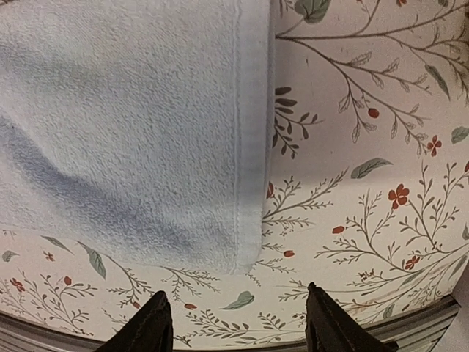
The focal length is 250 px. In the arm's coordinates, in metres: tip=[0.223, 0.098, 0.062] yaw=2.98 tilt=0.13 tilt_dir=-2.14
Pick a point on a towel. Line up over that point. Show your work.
Towel: at (135, 103)
Going straight down, the gripper lands at: (232, 231)
Error right in the image ≈ -0.049 m
Error up in the image ≈ 0.078 m
Image right, in the arm's axes = (cos(yaw), sin(yaw)) = (cos(2.98), sin(2.98)) = (-0.987, 0.161)
Image up, in the arm's axes = (-sin(yaw), cos(yaw)) = (-0.161, -0.987)
Move = error right * image right + error up * image up = -0.049 * (-0.987, 0.161) + 0.078 * (-0.161, -0.987) = (0.036, -0.085) m
Target = tip + move = (0.223, 0.098) + (0.036, -0.085) = (0.259, 0.013) m
Distance to move = sqrt(0.036^2 + (-0.085)^2) = 0.092 m
Lined up to begin with (within 0.02 m)? 0.092 >= 0.02, so no
